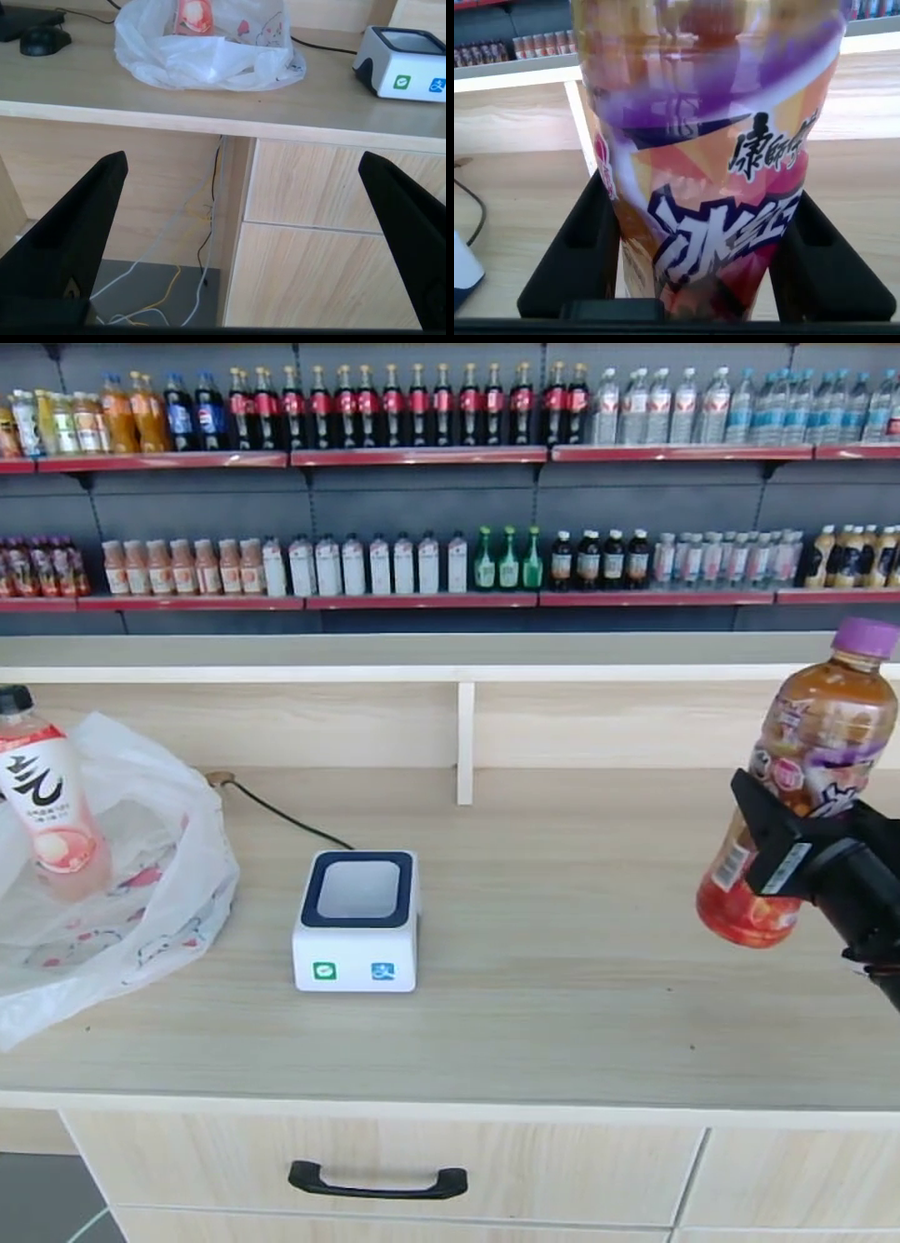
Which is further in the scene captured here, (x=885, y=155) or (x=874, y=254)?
(x=885, y=155)

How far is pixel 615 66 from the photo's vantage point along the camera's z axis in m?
0.062

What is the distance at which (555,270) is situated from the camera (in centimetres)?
7.2

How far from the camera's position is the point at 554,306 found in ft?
0.209

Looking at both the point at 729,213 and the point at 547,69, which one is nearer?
the point at 729,213

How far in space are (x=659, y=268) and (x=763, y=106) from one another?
53mm

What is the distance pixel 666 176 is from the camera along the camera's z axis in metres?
0.070

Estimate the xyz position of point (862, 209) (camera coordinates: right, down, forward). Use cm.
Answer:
(20.5, 4.7, 34.1)

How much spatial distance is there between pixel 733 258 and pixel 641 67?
0.177 ft

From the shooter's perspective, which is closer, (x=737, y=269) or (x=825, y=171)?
(x=737, y=269)

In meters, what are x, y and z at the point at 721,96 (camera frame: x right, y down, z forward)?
(0.009, -0.014, 0.061)

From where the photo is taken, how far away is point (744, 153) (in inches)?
2.64

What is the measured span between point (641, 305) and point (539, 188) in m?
0.451

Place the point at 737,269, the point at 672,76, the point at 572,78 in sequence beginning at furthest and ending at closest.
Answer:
1. the point at 572,78
2. the point at 737,269
3. the point at 672,76

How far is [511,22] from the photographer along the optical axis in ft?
6.216

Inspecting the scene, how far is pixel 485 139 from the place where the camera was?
594mm

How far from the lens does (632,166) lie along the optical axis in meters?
0.073

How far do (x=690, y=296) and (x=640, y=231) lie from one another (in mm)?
24

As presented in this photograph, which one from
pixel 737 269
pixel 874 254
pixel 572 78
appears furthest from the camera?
pixel 572 78

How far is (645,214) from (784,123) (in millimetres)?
40

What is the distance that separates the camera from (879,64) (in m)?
0.403

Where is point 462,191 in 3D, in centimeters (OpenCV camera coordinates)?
(-35.1, 3.9, 48.4)

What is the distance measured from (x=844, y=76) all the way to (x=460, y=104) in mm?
654
